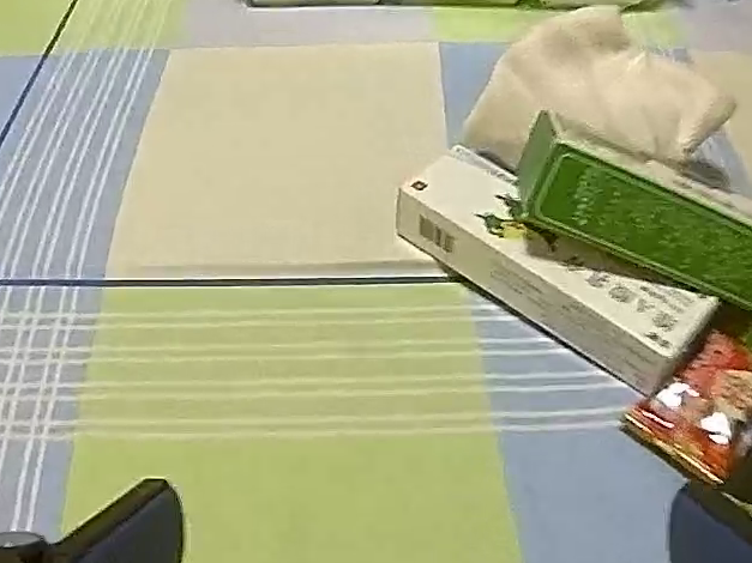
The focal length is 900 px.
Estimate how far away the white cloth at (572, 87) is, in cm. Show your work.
Actual size ≈ 9.8 cm
Opposite edges: (485, 89), (714, 85)
Size in the image = √((714 − 485)² + (89 − 85)²) = 229 px
Distance from the camera = focal length × actual size ÷ size in the image = 900 × 9.8 ÷ 229 = 38.5 cm
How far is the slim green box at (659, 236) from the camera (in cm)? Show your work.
Actual size ≈ 3.8 cm
Opposite edges: (645, 269), (686, 176)
Size in the image = √((686 − 645)² + (269 − 176)²) = 102 px
Distance from the camera = focal length × actual size ÷ size in the image = 900 × 3.8 ÷ 102 = 33.5 cm
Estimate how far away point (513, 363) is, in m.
0.328
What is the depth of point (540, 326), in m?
0.341
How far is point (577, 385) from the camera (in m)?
0.323
